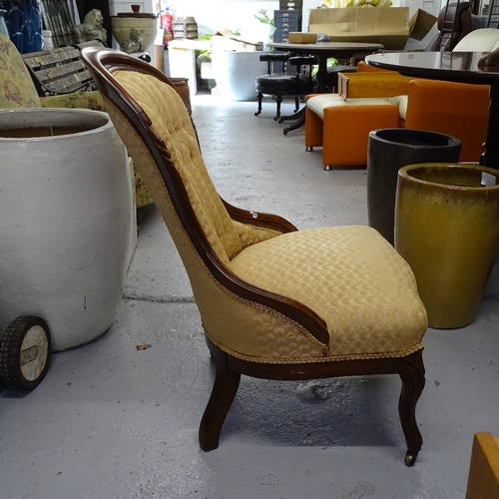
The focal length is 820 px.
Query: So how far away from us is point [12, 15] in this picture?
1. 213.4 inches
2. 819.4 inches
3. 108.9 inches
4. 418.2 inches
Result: 1.
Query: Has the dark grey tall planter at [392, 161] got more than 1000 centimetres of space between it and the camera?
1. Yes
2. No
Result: 2.
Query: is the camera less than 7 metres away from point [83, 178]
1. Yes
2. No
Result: 1.
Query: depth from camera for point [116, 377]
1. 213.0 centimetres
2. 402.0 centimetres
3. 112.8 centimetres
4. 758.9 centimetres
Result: 2.
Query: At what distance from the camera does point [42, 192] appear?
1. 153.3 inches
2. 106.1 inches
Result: 1.
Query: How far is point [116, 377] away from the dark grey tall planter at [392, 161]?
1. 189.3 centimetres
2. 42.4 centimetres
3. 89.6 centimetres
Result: 1.
